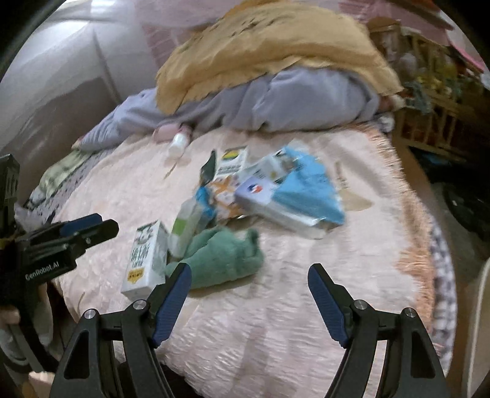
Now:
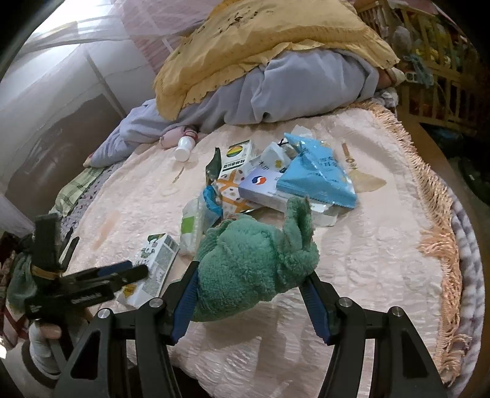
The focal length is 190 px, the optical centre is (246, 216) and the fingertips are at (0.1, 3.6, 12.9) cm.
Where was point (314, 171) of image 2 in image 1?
[308, 187]
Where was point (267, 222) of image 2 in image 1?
[258, 229]
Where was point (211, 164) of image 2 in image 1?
[206, 166]
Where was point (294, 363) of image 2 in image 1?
[282, 362]
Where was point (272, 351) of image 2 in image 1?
[261, 349]
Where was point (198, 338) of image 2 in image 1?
[189, 335]
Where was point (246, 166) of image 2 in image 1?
[242, 173]
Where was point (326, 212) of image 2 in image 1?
[316, 226]
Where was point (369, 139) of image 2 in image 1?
[361, 161]
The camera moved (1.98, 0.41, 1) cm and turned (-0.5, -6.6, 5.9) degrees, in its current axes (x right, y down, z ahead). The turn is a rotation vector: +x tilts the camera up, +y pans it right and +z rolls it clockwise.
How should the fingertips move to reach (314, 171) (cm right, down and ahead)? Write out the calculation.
Match in image 1: (308, 187)
Lens distortion: too large to triangulate
Depth by eye ~ 19.0 cm
Right of the camera ~ 7.3 cm
Down from the camera ~ -4.9 cm
Offset = (right, down, depth) - fingertips = (7.3, -4.9, 19.0) - (0.1, 3.6, 12.9) = (7.2, -8.5, 6.1) cm
Between the fingers? no
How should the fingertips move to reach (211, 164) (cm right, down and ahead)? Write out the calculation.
Match in image 1: (206, 166)
Lens distortion: small
Corrected for the turn = (206, 166) rotated by (0.5, 6.6, -5.9) degrees = (223, 168)
Shift in x = 223 - 211 = 12 px
Pixels from centre = 223 - 246 = -23 px
Depth = (focal length * move right - pixels from centre * move ahead) / shift = (190 * 1.98 - (-23) * 1) / 12 = (376.2 - (-23)) / 12 = 399.2 / 12 = 33.3 cm
Right of the camera ~ -6.4 cm
Down from the camera ~ -9.5 cm
Offset = (right, down, depth) - fingertips = (-6.4, -9.5, 33.3) - (0.1, 3.6, 12.9) = (-6.5, -13.1, 20.4) cm
Between the fingers? no
